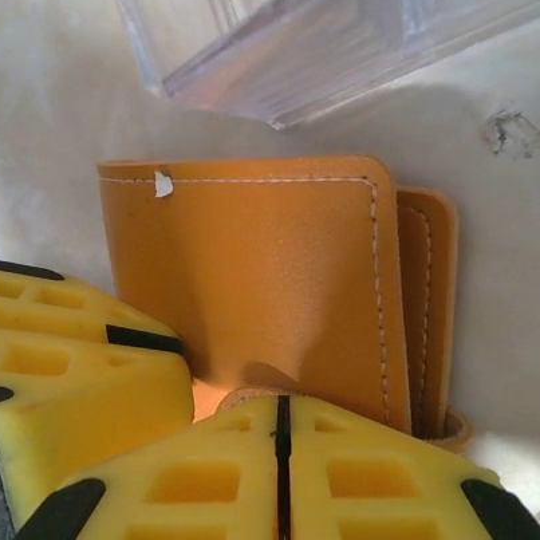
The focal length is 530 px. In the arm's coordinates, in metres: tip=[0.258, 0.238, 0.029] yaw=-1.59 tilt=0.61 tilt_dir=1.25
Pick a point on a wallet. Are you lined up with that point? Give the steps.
Wallet: pixel (299, 275)
Going straight down, the gripper lands at: (340, 370)
Offset right in the image: about 0.000 m
Offset up in the image: about 0.027 m
Image right, in the arm's axes = (cos(yaw), sin(yaw)) = (cos(-1.59), sin(-1.59)) = (-0.019, -1.000)
Image up, in the arm's axes = (-sin(yaw), cos(yaw)) = (1.000, -0.019)
Move = offset right * image right + offset up * image up = 0.000 * (-0.019, -1.000) + 0.027 * (1.000, -0.019) = (0.027, -0.001) m
Target = tip + move = (0.258, 0.238) + (0.027, -0.001) = (0.285, 0.237) m
Distance to move = sqrt(0.027^2 + (-0.001)^2) = 0.027 m
Lined up (within 0.02 m)? 0.027 >= 0.02, so no
